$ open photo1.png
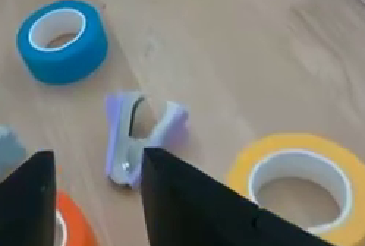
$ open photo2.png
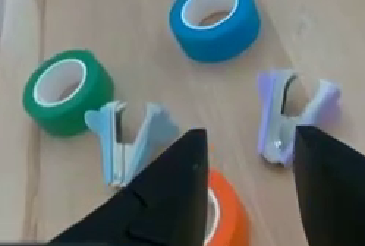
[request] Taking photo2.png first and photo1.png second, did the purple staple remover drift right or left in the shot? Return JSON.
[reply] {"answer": "left"}
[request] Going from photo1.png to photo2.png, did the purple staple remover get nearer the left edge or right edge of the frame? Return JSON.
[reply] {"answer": "right edge"}
